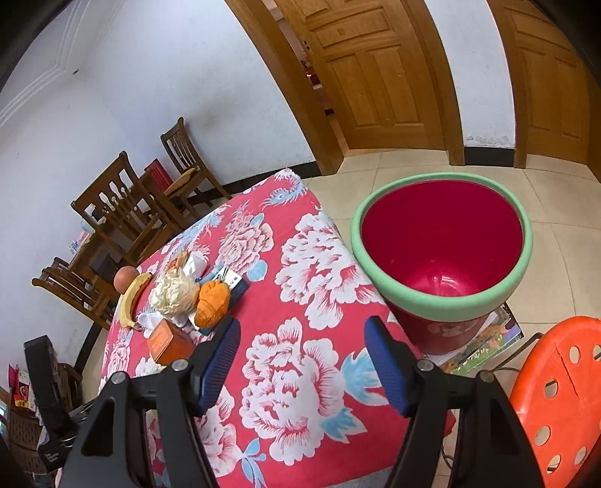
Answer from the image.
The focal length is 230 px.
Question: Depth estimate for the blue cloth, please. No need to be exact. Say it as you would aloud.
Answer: Can't see any blue cloth.

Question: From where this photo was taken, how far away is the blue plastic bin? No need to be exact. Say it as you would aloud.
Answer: Blue plastic bin not found.

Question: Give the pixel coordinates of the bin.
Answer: column 443, row 304

